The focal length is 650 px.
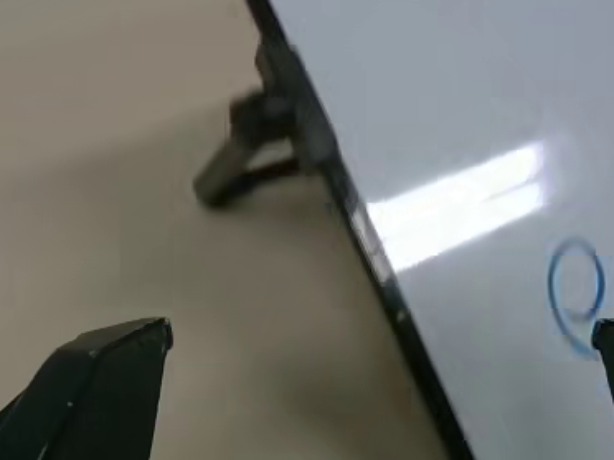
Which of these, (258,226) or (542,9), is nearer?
(542,9)

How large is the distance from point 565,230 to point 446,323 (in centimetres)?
4.4

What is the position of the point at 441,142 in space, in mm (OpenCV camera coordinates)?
(34, -22, 167)

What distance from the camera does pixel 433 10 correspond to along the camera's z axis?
17.8 centimetres

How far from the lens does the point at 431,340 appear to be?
0.152m

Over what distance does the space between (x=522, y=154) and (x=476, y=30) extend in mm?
37

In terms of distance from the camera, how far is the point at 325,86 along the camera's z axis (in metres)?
0.163

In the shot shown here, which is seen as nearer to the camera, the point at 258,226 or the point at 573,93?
the point at 573,93

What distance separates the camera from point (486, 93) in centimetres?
17.5

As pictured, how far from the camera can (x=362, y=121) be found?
16.3 cm

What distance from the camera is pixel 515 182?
0.169 metres

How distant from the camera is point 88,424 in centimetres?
7.1

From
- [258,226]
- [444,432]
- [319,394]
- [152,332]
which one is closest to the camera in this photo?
[152,332]

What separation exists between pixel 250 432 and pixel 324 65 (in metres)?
0.097

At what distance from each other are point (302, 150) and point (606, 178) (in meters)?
0.086

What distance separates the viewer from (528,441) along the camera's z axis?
0.149 m

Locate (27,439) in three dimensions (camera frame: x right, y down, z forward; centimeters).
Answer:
(-2.8, 2.1, 6.5)

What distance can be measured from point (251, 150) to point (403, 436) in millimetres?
84

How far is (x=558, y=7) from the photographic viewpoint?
190 millimetres

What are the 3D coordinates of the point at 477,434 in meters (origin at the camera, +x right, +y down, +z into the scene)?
(0.040, 0.048, 0.147)

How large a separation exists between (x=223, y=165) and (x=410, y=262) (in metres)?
0.068

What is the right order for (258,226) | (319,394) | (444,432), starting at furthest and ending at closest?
(258,226), (319,394), (444,432)
